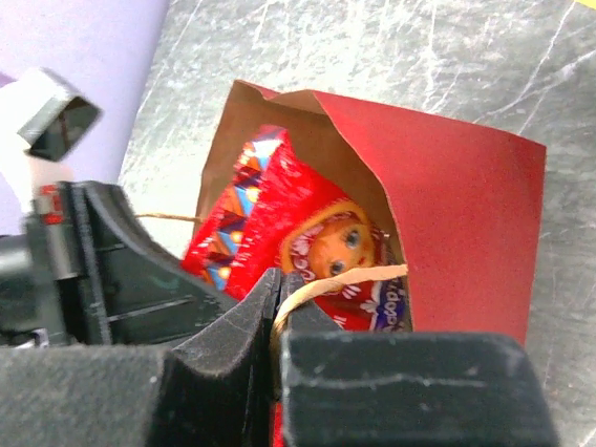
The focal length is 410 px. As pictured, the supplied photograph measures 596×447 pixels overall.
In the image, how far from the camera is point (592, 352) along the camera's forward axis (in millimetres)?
368

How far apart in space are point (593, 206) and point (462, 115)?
0.165 meters

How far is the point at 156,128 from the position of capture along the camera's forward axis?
795mm

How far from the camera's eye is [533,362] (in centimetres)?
39.1

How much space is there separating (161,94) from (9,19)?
25.8cm

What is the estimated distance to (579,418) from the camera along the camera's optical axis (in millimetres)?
365

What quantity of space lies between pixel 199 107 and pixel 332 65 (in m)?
0.267

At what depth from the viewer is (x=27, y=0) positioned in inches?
27.12

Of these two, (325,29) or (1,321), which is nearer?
(1,321)

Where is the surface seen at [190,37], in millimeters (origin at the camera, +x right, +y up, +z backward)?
(-205, 354, -785)

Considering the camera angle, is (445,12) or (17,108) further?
(445,12)

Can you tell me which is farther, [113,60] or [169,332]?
[113,60]

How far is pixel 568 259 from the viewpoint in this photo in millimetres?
391

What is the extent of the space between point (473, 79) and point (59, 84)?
0.425 m

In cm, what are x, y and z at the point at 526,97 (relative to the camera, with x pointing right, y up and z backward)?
(24.4, 13.5, -43.7)

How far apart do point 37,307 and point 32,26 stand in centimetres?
68.6

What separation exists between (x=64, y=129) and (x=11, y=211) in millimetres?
627

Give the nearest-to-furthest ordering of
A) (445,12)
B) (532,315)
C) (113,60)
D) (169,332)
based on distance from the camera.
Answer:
(169,332) < (532,315) < (445,12) < (113,60)

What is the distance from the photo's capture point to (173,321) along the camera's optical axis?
0.240m

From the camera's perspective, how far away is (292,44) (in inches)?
25.04

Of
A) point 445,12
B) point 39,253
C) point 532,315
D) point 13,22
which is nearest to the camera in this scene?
point 39,253

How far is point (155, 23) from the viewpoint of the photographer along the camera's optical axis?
2.852 feet

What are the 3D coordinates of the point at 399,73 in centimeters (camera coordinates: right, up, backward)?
(12.9, 19.1, -52.6)
